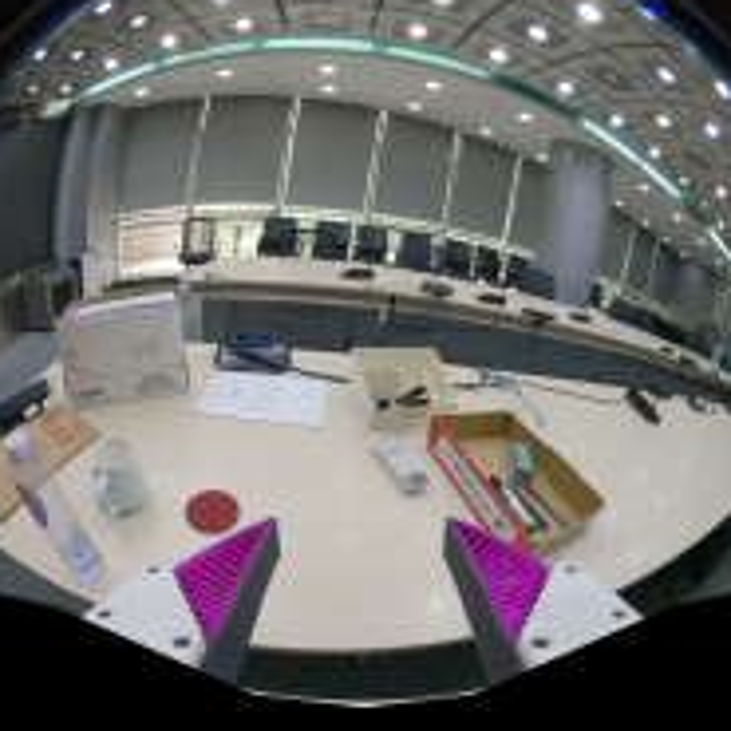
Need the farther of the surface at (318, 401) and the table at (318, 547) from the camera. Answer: surface at (318, 401)
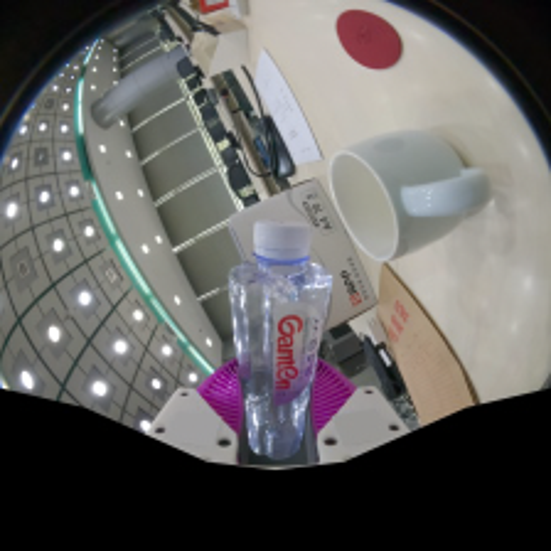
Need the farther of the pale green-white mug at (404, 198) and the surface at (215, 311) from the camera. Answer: surface at (215, 311)
